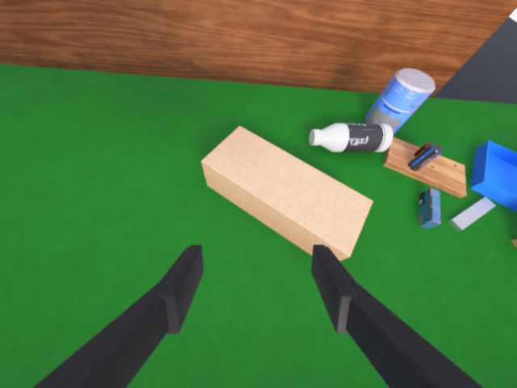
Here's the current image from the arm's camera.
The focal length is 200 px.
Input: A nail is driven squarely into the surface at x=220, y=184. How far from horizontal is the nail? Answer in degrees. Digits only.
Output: 0
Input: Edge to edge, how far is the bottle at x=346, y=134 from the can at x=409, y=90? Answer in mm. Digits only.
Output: 21
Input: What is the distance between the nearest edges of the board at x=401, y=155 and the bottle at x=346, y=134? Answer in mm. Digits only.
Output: 14
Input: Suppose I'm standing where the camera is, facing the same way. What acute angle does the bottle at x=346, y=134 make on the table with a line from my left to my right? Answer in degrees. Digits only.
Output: 4
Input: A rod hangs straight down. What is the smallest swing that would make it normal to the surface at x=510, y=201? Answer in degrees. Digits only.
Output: 90
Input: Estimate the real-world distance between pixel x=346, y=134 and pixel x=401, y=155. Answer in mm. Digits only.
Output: 141
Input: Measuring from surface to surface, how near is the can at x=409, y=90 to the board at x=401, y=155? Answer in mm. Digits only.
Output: 10
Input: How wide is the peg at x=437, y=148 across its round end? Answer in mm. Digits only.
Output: 22
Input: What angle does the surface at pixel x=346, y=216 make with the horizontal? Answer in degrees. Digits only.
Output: 0
